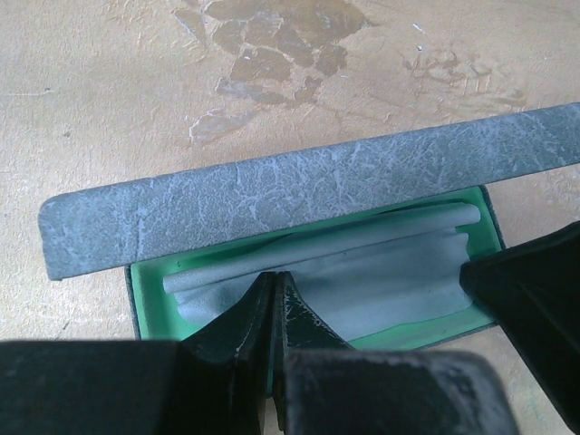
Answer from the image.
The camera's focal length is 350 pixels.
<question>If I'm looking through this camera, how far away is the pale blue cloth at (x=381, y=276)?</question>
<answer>Its depth is about 0.165m.</answer>
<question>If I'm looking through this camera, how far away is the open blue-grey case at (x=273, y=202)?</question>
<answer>Its depth is about 0.077m.</answer>
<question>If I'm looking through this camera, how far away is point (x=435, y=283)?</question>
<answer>Its depth is about 0.168m.</answer>
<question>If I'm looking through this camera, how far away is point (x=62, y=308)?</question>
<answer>Its depth is about 0.140m.</answer>
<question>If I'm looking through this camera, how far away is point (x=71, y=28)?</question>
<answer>Its depth is about 0.161m.</answer>
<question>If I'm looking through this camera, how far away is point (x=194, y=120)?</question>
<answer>Its depth is about 0.163m.</answer>
